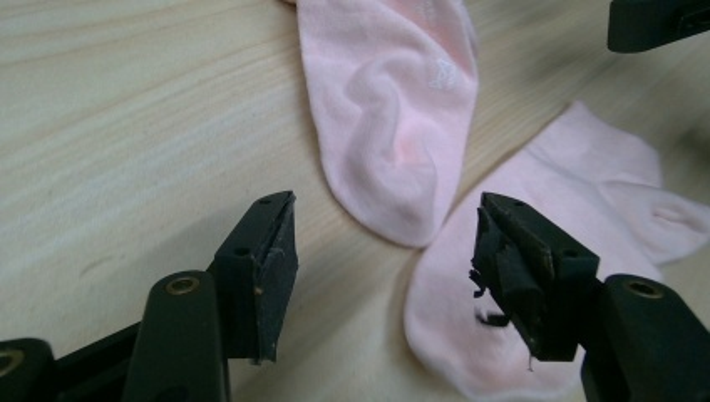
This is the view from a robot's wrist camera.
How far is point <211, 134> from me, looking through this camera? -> 13.2cm
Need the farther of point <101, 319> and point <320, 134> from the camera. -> Point <320, 134>
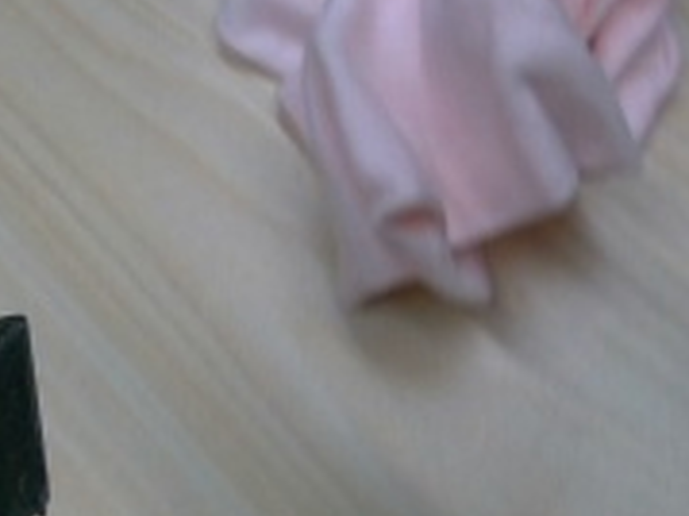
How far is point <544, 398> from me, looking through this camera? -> 17.1cm
